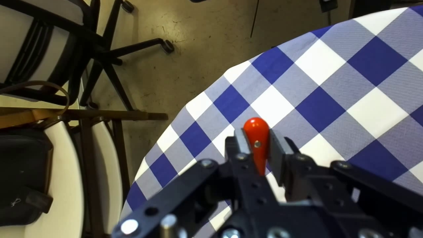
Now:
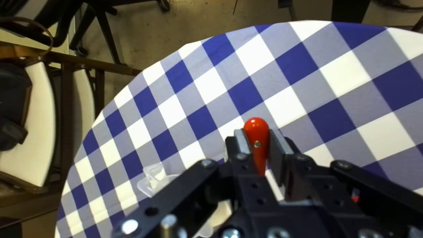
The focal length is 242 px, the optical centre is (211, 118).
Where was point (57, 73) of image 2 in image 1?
[75, 130]
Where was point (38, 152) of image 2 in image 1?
[66, 218]
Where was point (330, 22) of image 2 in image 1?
[406, 8]
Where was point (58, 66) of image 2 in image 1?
[76, 124]
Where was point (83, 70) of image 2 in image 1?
[102, 122]
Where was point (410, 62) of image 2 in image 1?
out of view
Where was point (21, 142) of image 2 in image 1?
[46, 211]
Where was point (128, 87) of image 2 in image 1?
[171, 126]
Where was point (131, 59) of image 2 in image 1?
[142, 105]
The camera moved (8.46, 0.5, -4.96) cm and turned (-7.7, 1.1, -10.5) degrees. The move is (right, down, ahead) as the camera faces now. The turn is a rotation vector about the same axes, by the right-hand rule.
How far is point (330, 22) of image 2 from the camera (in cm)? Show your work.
Same point in image 1: (406, 8)
Lens distortion: small
With the camera's turn undone = (406, 8) rotated by (7.7, -1.1, 10.5) degrees = (431, 9)
Parallax in x = 431 - 330 = 101 px
Pixels from centre = 431 - 211 = 220 px
Depth = (focal length * move right - pixels from centre * move ahead) / parallax = (242 * 8.46 - 220 * (-4.96)) / 101 = (2047.32 - (-1091.2)) / 101 = 3138.52 / 101 = 31.1 cm
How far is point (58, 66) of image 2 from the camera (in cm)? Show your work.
Same point in image 1: (76, 124)
Lens distortion: small
With the camera's turn undone = (76, 124) rotated by (7.7, -1.1, 10.5) degrees = (72, 66)
Parallax in x = 72 - 58 = 14 px
Pixels from centre = 72 - 211 = -139 px
Depth = (focal length * move right - pixels from centre * move ahead) / parallax = (242 * 8.46 - (-139) * (-4.96)) / 14 = (2047.32 - 689.44) / 14 = 1357.88 / 14 = 97.0 cm
